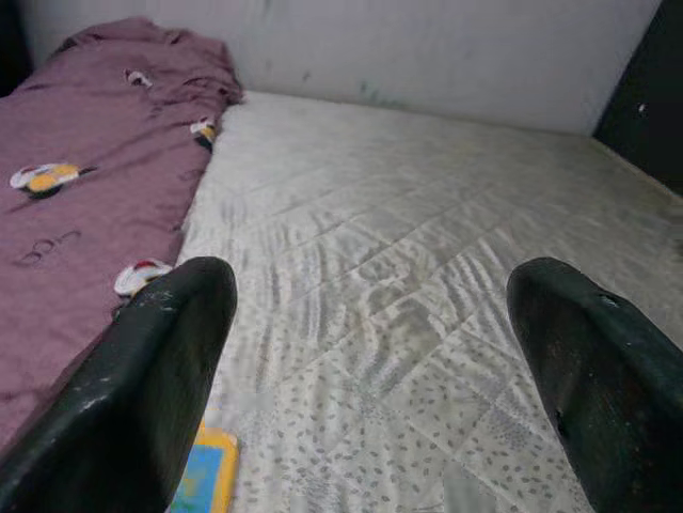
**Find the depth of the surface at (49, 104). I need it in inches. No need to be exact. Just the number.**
36

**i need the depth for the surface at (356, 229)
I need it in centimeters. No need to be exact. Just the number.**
79

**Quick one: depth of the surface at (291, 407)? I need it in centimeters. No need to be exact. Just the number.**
48

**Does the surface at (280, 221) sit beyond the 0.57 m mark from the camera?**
Yes

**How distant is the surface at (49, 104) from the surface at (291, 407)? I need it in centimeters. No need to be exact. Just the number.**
86

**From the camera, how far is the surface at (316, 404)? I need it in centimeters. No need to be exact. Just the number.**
49

